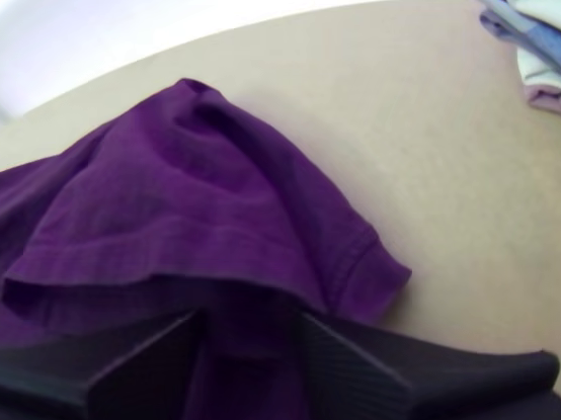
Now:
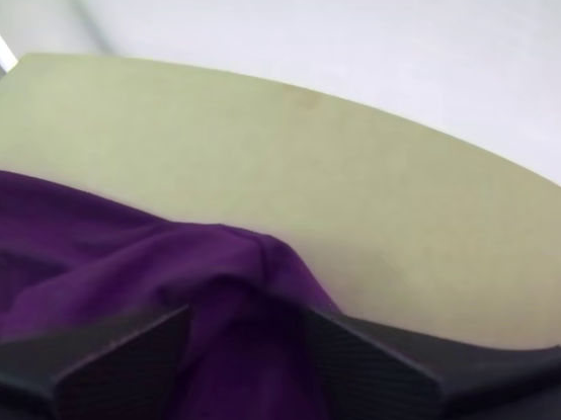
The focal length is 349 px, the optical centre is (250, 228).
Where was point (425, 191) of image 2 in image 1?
[233, 52]
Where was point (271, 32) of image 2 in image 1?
[122, 41]
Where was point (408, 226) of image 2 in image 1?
[223, 75]
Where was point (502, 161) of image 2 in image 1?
[296, 9]
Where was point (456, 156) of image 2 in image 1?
[255, 25]
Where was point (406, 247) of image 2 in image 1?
[224, 86]
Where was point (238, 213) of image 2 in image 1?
hidden
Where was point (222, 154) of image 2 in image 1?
[89, 115]
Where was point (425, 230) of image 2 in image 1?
[237, 70]
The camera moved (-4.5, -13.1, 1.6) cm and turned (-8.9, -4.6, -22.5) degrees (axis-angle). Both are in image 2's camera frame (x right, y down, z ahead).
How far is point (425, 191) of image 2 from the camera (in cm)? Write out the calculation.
Same point in image 1: (233, 52)
Lens distortion: too large to triangulate
Depth ≈ 19.1 cm
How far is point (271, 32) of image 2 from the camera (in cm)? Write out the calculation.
Same point in image 1: (122, 41)
Lens distortion: too large to triangulate
Depth ≈ 33.5 cm
